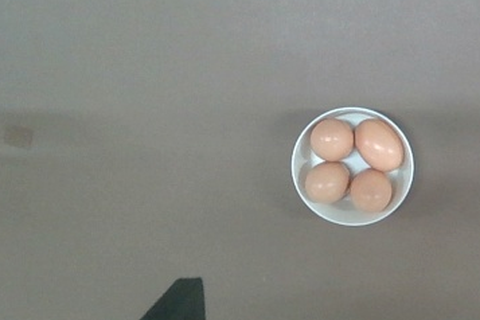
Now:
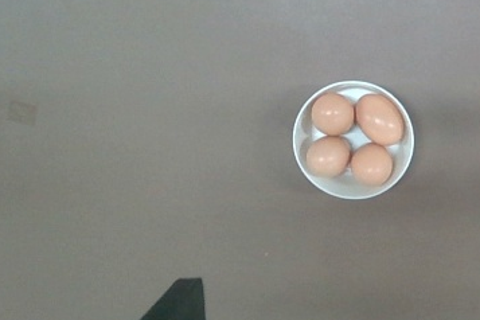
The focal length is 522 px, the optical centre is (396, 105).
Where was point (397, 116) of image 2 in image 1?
[396, 142]
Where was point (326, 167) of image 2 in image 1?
[324, 193]
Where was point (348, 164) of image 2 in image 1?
[348, 190]
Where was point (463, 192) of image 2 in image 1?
[463, 217]
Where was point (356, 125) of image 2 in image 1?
[356, 150]
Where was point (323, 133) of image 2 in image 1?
[322, 159]
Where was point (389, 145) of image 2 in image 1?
[388, 171]
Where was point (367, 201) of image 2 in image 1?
[366, 225]
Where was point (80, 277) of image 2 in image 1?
[75, 302]
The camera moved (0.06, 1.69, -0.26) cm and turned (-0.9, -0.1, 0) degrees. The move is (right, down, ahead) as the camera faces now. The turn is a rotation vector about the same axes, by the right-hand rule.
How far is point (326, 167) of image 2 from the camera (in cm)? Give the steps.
Match in image 1: (324, 193)
Lens distortion: small
Corrected for the turn = (324, 193) rotated by (0.9, 0.1, 0) degrees = (325, 185)
Disparity in y = 185 − 167 = 18 px
Pixels from centre = 185 − 105 = 80 px
Depth = (focal length × move down − pixels from centre × move ahead) ÷ disparity = (522 × 1.69 − 80 × (-0.26)) ÷ 18 = (882.18 − (-20.8)) ÷ 18 = 902.98 ÷ 18 = 50.2 cm
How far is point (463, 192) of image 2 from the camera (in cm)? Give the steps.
Match in image 1: (463, 217)
Lens distortion: small
Corrected for the turn = (463, 217) rotated by (0.9, 0.1, 0) degrees = (464, 208)
Disparity in y = 208 − 192 = 16 px
Pixels from centre = 208 − 105 = 103 px
Depth = (focal length × move down − pixels from centre × move ahead) ÷ disparity = (522 × 1.69 − 103 × (-0.26)) ÷ 16 = (882.18 − (-26.78)) ÷ 16 = 908.96 ÷ 16 = 56.8 cm
